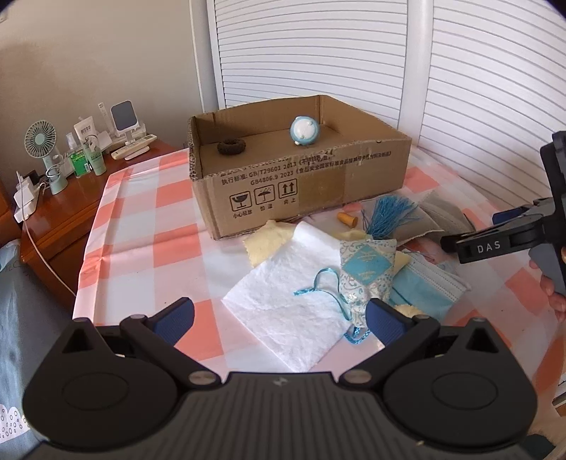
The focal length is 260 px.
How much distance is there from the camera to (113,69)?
24.36 inches

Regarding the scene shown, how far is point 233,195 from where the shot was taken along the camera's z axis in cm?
24.5

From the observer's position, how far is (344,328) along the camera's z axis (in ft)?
0.626

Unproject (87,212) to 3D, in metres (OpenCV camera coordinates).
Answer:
(-0.415, -0.056, 0.458)

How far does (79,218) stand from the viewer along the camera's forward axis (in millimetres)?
446

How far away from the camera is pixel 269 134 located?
17.86 inches

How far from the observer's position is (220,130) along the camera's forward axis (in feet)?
1.419

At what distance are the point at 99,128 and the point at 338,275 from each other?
922 mm

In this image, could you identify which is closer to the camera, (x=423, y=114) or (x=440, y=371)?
(x=440, y=371)

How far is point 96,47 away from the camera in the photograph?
1.725ft

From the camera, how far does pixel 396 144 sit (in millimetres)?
270

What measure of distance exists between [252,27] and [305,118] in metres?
0.549

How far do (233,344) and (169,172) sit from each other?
321 mm

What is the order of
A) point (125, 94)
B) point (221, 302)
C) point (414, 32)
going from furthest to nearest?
1. point (125, 94)
2. point (414, 32)
3. point (221, 302)

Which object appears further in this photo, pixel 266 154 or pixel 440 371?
pixel 266 154

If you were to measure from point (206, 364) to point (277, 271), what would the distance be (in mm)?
102

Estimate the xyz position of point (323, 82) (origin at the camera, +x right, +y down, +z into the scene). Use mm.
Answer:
(113, -402, 591)
